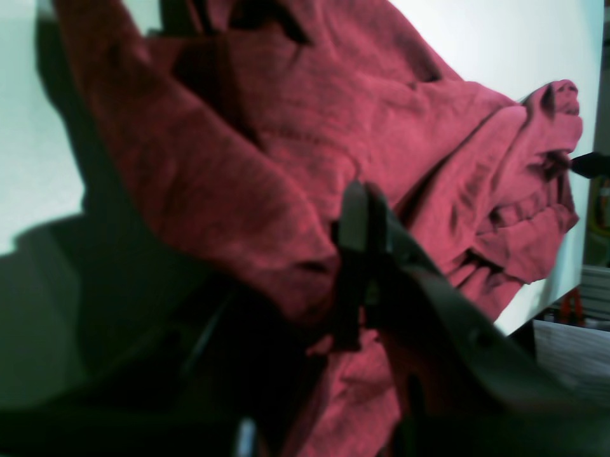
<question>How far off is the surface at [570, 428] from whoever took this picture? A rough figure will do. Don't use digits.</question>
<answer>four centimetres</answer>
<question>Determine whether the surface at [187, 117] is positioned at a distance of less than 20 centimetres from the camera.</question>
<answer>yes</answer>
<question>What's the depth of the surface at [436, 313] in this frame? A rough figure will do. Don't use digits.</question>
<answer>seven centimetres</answer>
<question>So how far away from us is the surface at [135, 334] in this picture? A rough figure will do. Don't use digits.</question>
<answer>eleven centimetres</answer>
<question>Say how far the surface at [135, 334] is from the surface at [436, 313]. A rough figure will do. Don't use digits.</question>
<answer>nine centimetres</answer>
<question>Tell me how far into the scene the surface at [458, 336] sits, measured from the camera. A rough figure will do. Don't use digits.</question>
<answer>six centimetres</answer>
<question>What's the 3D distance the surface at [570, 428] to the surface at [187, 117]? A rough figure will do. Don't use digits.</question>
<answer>nine centimetres</answer>
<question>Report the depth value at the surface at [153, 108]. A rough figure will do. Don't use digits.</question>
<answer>eight centimetres</answer>
